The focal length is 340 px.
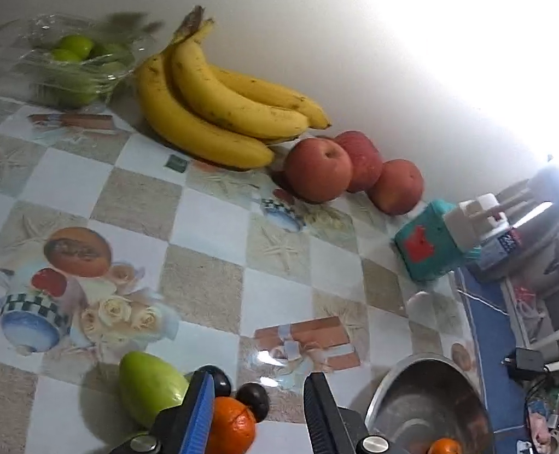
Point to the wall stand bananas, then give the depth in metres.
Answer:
(218, 109), 0.305 metres

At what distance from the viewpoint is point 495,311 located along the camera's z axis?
51.3cm

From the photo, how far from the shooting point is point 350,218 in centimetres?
40.1

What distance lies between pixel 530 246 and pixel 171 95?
0.581 meters

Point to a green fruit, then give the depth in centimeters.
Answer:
(147, 393), 15.3 centimeters

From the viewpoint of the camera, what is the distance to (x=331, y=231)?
36.4 cm

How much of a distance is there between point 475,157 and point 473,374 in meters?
0.340

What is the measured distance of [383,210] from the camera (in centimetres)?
45.4

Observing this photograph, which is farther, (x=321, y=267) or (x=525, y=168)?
(x=525, y=168)

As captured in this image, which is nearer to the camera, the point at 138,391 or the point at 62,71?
the point at 138,391

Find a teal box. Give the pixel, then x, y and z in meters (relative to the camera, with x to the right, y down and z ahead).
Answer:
[425,246], at (0.179, 0.018, 0.385)

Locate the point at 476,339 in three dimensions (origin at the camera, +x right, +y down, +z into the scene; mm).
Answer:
(298, 152, 419)

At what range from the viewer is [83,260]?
20.8cm

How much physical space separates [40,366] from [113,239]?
10.8 centimetres

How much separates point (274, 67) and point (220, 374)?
36.6 centimetres

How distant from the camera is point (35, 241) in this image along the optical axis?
196 mm

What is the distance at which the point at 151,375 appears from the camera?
0.159 meters

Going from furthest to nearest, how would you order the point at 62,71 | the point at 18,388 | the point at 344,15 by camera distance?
the point at 344,15 > the point at 62,71 > the point at 18,388

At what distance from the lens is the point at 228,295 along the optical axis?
0.253 metres

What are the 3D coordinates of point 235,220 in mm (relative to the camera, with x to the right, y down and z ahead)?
(-39, -6, 300)
